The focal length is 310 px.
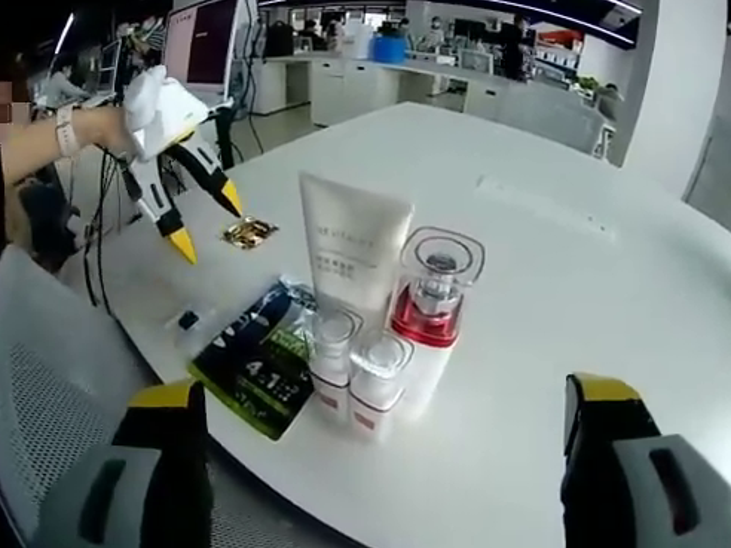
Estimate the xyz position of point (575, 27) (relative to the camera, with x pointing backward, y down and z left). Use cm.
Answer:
(-303.5, -396.5, -341.6)

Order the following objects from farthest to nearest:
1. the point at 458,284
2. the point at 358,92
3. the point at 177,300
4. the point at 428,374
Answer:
1. the point at 358,92
2. the point at 177,300
3. the point at 428,374
4. the point at 458,284

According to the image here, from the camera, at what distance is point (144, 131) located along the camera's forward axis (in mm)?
200

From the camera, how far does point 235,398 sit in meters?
0.242

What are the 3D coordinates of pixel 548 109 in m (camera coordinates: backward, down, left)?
(-0.979, -0.653, -0.738)

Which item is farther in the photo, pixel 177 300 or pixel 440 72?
pixel 440 72

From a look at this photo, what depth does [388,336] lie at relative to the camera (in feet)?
0.528

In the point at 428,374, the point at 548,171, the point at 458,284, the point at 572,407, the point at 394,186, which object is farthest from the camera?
the point at 548,171

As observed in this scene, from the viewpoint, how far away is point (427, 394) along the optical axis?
0.204m

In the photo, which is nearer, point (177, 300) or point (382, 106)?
point (177, 300)

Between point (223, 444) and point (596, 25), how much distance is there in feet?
20.502

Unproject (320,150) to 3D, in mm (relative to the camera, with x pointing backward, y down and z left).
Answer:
(-642, -266, 102)

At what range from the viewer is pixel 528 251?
0.408 metres

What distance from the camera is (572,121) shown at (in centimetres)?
91.1

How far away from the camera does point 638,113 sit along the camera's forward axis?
4.758ft

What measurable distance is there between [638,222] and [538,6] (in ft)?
17.764

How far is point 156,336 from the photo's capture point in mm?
279

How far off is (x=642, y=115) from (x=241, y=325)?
274.2 cm

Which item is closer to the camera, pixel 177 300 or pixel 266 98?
pixel 177 300

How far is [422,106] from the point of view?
1.030 m

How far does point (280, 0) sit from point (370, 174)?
603.1 cm

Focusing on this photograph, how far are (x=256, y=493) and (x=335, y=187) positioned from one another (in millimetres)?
228

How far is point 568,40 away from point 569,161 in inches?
198.77
